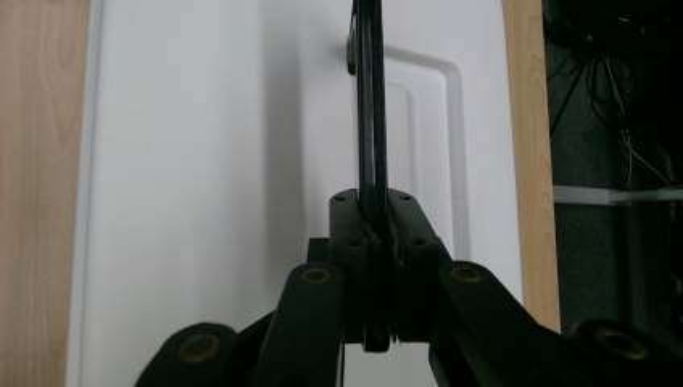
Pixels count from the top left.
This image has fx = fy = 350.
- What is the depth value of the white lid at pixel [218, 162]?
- Approx. 27.2 cm
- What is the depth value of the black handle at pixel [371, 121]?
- Approx. 10.8 cm
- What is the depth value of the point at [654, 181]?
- Approx. 145.9 cm
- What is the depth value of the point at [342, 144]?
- Approx. 31.5 cm
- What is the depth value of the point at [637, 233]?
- Approx. 147.0 cm
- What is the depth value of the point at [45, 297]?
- Approx. 22.8 cm
